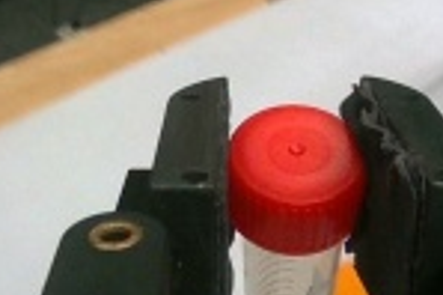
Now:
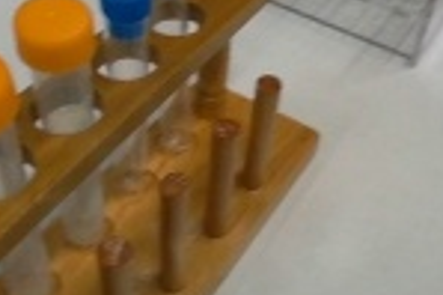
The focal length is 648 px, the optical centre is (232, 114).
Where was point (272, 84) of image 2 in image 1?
out of view
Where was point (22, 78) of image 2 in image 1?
hidden
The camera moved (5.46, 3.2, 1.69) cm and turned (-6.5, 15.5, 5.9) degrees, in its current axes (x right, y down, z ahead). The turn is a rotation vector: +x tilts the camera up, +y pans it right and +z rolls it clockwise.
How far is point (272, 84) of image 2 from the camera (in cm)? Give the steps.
Match in image 1: out of view, so can't triangulate
Estimated depth ≈ 23.8 cm
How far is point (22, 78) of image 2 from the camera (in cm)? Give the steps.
Match in image 1: hidden, so can't triangulate
Estimated depth ≈ 33.6 cm
